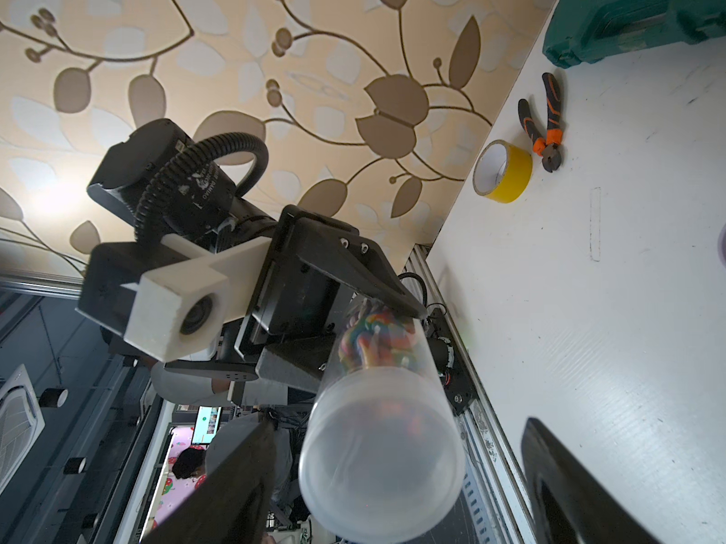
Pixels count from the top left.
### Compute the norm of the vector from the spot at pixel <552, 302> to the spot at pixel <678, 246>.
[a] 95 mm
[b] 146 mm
b

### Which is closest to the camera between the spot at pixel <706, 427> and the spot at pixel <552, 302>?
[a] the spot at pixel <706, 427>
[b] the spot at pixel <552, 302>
a

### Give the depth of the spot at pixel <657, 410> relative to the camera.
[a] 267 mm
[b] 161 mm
a

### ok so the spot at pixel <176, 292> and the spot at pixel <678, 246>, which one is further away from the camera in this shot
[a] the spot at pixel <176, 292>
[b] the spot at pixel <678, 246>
b

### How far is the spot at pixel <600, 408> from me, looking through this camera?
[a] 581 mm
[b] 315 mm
b

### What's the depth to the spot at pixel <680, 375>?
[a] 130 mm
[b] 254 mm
b

